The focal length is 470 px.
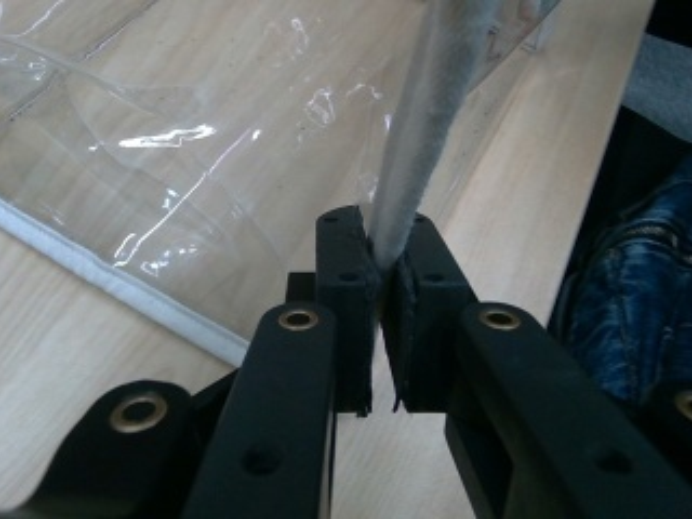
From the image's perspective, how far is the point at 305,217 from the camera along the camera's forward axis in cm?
21.0

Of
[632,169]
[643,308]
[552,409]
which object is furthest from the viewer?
[632,169]

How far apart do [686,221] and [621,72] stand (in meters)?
0.10

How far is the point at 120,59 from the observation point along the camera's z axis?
23.7 centimetres

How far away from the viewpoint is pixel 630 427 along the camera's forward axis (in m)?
0.06

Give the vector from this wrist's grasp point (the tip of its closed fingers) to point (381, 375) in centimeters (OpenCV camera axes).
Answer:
(1.1, 5.0, 7.8)

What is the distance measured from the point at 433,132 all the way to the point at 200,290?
13.9 centimetres

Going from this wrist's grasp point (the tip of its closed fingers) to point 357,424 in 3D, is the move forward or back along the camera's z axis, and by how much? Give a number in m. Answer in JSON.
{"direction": "forward", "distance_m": 0.069}

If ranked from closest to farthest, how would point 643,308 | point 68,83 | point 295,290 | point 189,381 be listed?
point 295,290, point 189,381, point 68,83, point 643,308

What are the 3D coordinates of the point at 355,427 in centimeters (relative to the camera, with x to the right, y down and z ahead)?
(0.4, 6.3, 17.6)

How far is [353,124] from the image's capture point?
0.24 m

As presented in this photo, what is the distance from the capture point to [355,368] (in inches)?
3.44

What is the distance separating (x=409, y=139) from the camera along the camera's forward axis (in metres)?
0.08

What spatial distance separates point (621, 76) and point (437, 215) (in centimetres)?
15.8

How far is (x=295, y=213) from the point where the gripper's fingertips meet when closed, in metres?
0.11

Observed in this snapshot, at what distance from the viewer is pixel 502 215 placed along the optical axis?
0.22 meters

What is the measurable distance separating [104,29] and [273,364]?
25.2cm

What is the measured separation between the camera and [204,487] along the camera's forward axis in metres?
0.05

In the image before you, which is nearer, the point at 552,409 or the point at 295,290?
the point at 552,409

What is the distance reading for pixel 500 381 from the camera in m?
0.06

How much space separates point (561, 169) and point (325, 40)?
0.475 ft

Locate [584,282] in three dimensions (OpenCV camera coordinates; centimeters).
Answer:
(13.9, 1.3, 27.5)

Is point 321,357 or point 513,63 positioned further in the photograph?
point 513,63

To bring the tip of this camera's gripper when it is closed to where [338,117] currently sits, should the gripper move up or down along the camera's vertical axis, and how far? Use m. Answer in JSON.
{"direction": "up", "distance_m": 0.067}

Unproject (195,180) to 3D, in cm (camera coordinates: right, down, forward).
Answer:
(-6.8, -3.6, 21.2)

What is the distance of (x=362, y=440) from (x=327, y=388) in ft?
0.40

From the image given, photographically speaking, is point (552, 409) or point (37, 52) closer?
point (552, 409)
